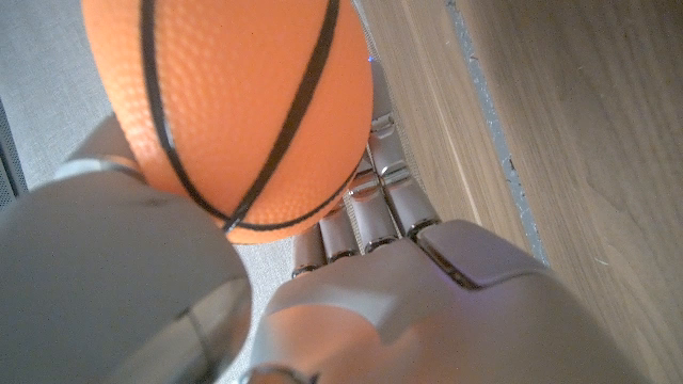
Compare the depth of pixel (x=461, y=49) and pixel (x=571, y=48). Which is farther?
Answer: pixel (x=461, y=49)
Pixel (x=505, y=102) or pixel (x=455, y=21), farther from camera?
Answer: pixel (x=455, y=21)
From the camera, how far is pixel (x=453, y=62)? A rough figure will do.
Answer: about 315 millimeters
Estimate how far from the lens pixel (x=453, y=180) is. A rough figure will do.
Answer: about 395 millimeters
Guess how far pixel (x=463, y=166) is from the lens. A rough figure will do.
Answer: about 352 millimeters
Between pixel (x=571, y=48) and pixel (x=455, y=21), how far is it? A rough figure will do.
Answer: about 156 millimeters
